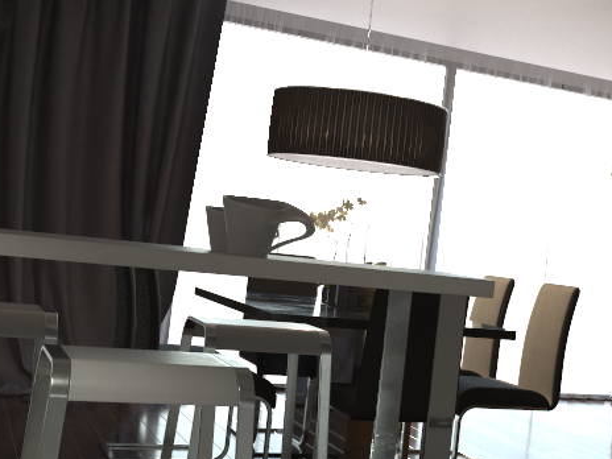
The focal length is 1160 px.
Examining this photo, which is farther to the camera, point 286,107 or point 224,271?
point 286,107

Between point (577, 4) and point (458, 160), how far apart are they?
8.12 ft

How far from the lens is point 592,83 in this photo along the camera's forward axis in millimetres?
9099

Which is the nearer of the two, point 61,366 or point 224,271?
point 61,366

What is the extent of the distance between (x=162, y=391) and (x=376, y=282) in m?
0.61

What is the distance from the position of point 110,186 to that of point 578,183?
3.58m

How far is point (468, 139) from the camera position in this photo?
28.4 feet

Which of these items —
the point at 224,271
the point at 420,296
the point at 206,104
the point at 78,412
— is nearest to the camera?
the point at 224,271

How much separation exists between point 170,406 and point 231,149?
15.4 feet

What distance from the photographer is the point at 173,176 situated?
781 cm

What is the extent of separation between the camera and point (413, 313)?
14.4 feet

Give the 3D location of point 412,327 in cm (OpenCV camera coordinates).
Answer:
(39, 37, 438)

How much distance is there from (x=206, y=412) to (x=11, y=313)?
2.64ft

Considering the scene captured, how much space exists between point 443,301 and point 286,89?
2.78 m

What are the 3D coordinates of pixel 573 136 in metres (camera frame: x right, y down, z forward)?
(2.10, -0.75, 9.06)

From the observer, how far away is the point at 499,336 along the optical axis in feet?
15.7

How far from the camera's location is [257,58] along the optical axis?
320 inches

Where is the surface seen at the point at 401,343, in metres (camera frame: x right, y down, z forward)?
(0.26, 0.32, 3.23)

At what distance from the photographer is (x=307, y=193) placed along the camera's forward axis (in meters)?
8.20

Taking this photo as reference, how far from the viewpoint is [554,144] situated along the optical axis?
29.3ft

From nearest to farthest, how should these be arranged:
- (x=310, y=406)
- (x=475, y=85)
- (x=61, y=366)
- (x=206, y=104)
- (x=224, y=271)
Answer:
1. (x=61, y=366)
2. (x=224, y=271)
3. (x=310, y=406)
4. (x=206, y=104)
5. (x=475, y=85)

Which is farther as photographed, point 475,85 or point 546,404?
point 475,85

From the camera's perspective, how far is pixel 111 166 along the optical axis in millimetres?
7581
